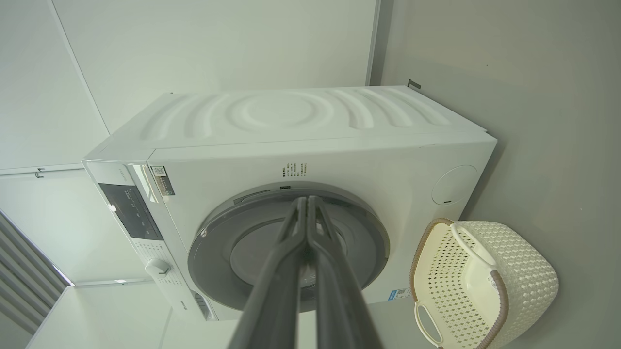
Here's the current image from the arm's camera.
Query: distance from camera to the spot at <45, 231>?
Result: 98.8 cm
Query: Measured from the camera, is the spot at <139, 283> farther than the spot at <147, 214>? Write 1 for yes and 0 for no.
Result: 1
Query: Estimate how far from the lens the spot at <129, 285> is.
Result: 124.8 cm
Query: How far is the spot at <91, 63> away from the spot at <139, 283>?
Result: 109.7 cm
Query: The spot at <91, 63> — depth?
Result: 73.2 cm
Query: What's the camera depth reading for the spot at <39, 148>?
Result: 79.0 cm
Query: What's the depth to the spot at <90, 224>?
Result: 100.4 cm
